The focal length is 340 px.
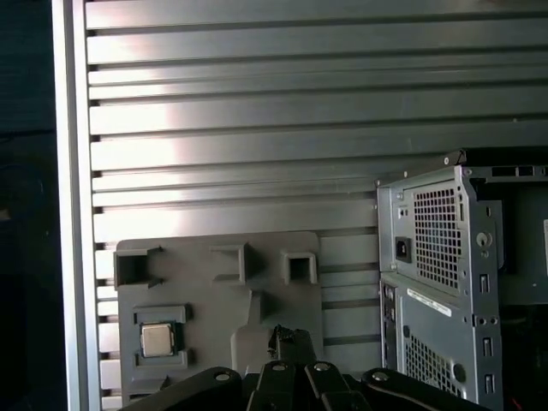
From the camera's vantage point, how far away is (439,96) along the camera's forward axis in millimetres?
382

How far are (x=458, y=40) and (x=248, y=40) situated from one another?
24.0 cm

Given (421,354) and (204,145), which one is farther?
(204,145)

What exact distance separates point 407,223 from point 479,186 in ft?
0.40

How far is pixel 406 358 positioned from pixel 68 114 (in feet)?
1.40

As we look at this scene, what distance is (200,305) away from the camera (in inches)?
14.23

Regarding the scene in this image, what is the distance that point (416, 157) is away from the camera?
379mm

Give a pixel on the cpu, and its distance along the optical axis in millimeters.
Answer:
(157, 340), 345 millimeters

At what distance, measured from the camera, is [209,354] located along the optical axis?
0.36 metres

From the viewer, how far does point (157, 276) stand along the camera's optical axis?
362 mm

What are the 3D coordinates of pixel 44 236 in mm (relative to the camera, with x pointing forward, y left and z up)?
(1198, 820, -97)

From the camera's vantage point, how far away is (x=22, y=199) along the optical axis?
120.3 cm

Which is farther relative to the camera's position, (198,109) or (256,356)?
(198,109)

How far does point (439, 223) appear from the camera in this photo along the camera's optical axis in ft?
0.87

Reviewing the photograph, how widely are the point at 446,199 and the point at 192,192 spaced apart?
0.821 ft

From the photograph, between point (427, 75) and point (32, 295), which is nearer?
point (427, 75)

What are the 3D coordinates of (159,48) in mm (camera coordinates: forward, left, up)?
(377, 129, 181)

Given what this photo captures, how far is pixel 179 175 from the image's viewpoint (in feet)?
1.22
